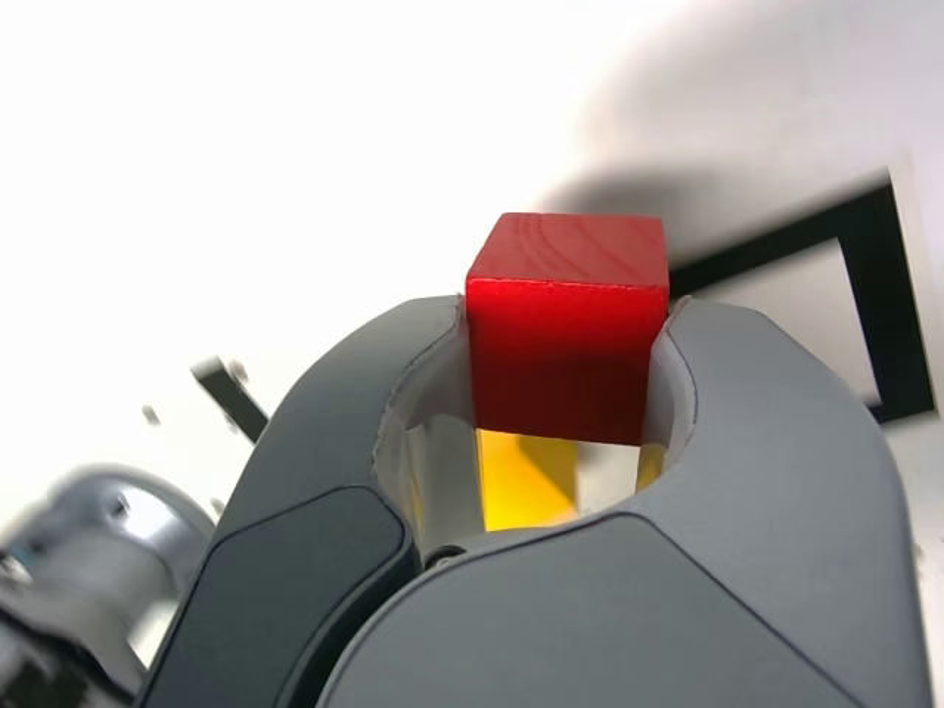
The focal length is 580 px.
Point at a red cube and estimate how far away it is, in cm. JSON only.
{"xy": [565, 288], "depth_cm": 10.4}
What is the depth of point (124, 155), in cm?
22.0
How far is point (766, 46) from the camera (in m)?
0.171
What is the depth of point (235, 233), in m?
0.231
